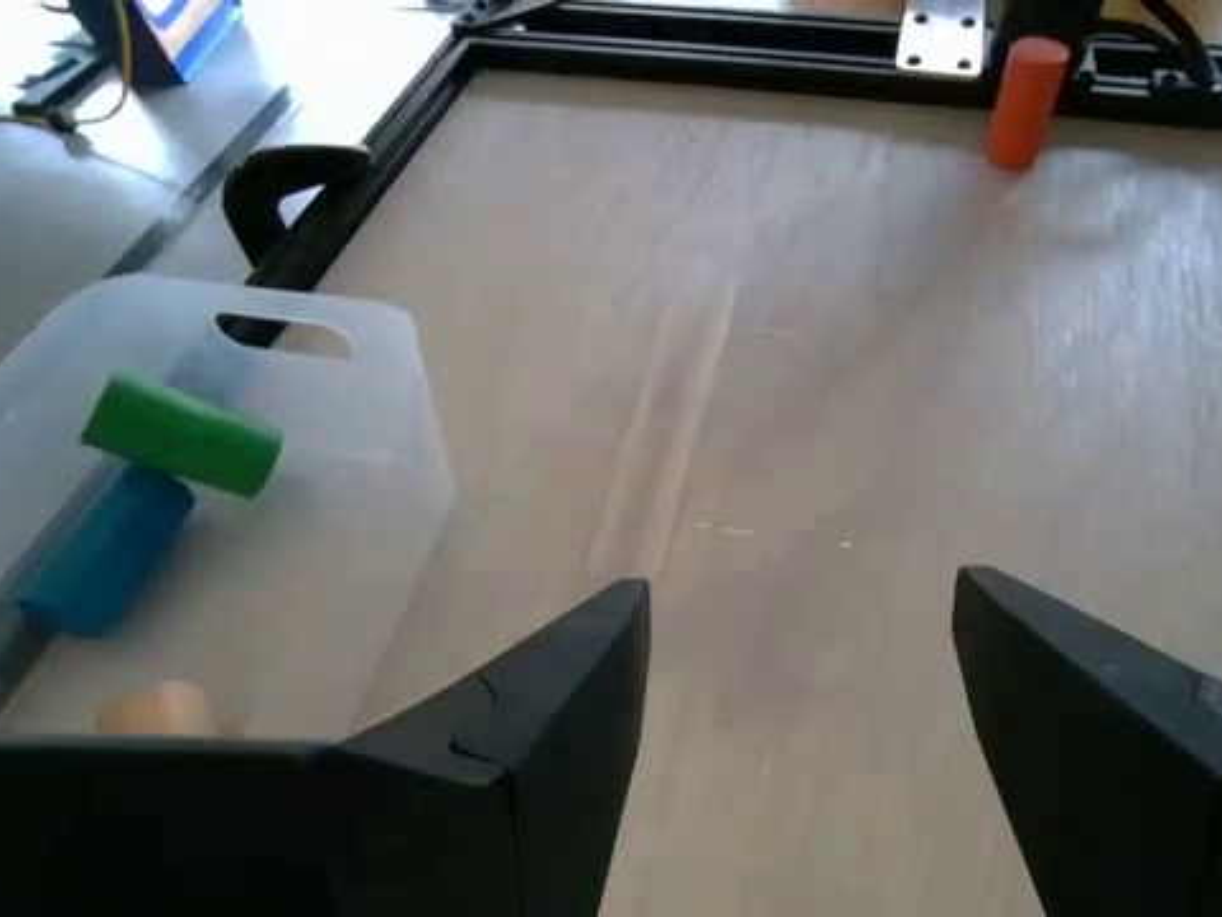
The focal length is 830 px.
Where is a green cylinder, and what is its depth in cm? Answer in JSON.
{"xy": [169, 431], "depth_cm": 30.4}
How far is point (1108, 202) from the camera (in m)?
0.439
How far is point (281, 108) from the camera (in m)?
2.188
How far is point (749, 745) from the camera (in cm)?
27.4
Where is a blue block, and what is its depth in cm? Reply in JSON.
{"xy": [90, 576], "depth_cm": 28.9}
